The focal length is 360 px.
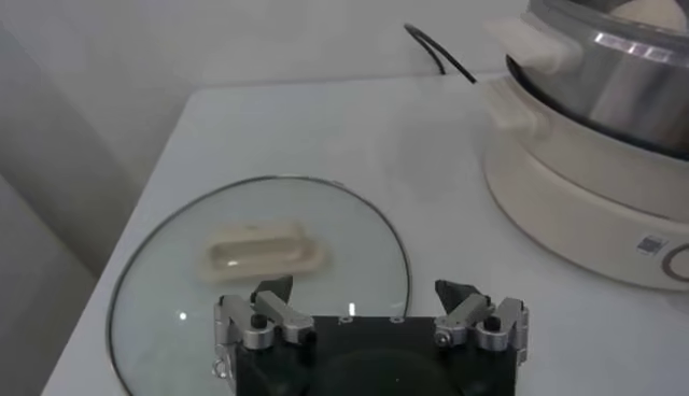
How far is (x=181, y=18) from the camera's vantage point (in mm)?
547

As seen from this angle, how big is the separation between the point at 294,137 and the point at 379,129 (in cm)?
12.7

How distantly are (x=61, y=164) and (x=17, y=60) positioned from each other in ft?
0.68

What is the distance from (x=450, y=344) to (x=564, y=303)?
0.820 ft

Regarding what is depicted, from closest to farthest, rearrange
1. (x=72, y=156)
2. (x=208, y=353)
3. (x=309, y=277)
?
1. (x=208, y=353)
2. (x=309, y=277)
3. (x=72, y=156)

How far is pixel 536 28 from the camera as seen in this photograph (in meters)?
0.29

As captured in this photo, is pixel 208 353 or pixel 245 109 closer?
pixel 208 353

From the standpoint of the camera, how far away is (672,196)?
0.27 meters

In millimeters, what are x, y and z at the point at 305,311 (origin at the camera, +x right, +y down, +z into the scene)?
(-38, 102, 324)

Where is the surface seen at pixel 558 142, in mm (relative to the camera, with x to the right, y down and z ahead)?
(188, -50, 311)

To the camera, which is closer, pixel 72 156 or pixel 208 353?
pixel 208 353

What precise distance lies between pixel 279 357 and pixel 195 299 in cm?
22.5

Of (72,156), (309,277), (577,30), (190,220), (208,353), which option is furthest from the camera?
(72,156)

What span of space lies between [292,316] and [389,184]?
1.012 ft

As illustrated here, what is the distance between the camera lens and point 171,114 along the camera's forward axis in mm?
653

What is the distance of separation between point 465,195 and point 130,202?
2.367 feet

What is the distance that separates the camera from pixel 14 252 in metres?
0.59

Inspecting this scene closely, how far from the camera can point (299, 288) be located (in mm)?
340

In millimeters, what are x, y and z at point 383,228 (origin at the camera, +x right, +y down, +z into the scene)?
(41, 32, 389)

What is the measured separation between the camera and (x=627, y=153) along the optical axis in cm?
27.2

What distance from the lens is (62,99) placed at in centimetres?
61.5

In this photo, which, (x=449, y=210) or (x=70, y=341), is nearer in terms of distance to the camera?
(x=70, y=341)

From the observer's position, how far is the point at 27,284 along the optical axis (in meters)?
0.62
